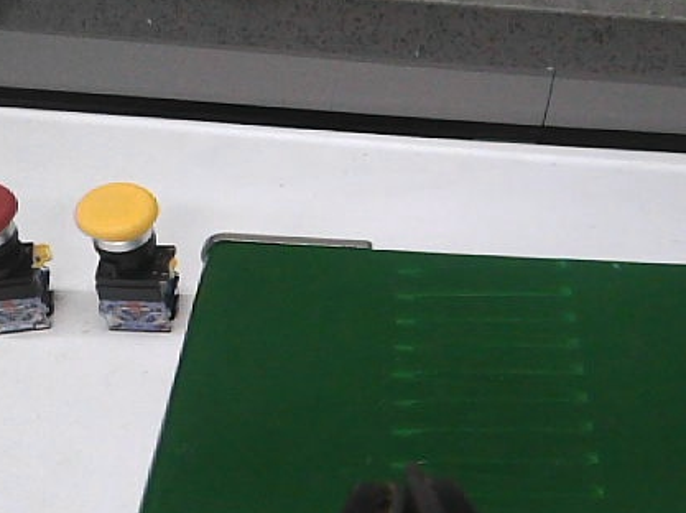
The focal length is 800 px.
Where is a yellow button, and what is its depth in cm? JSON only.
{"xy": [114, 212], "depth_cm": 38.3}
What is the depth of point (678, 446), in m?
0.321
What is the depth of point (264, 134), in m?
0.548
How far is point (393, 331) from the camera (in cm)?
35.4
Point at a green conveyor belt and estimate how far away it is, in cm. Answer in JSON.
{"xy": [607, 403], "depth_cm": 33.4}
